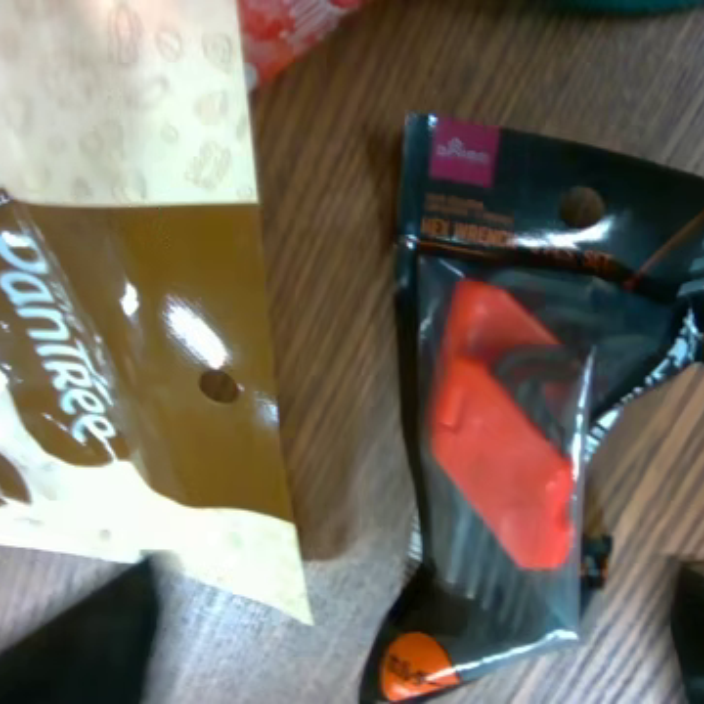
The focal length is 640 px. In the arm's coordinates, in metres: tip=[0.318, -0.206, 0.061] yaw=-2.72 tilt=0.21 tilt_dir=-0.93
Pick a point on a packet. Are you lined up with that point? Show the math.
Packet: pixel (587, 257)
Going straight down, the gripper lands at: (428, 423)
Error right in the image ≈ 0.034 m
Error up in the image ≈ 0.045 m
Image right, in the arm's axes = (cos(yaw), sin(yaw)) = (cos(-2.72), sin(-2.72)) = (-0.912, -0.409)
Image up, in the arm's axes = (-sin(yaw), cos(yaw)) = (0.409, -0.912)
Move = error right · image right + error up · image up = 0.034 · (-0.912, -0.409) + 0.045 · (0.409, -0.912) = (-0.013, -0.055) m
Goal = tip + move = (0.318, -0.206) + (-0.013, -0.055) = (0.305, -0.261) m
Length of the move = √((-0.013)² + (-0.055)²) = 0.057 m
Lined up (within 0.02 m)? 0.057 ≥ 0.02, so no
